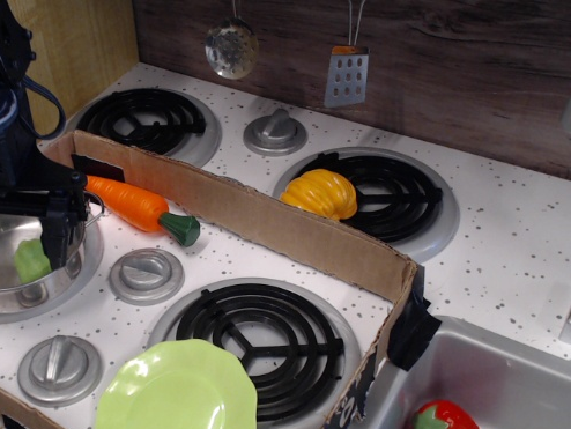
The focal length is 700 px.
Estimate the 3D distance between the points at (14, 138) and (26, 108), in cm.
2.4
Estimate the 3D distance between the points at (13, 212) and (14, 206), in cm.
0.5
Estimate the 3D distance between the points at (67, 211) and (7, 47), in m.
0.099
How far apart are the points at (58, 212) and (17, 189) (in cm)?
2.5
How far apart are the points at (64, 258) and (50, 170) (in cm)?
5.6
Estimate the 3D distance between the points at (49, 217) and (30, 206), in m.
0.017
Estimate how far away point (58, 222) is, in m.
0.396
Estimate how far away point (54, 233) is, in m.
0.403
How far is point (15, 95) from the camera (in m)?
0.372
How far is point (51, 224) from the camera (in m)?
0.398
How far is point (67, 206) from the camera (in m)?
0.400
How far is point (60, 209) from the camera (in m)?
0.394
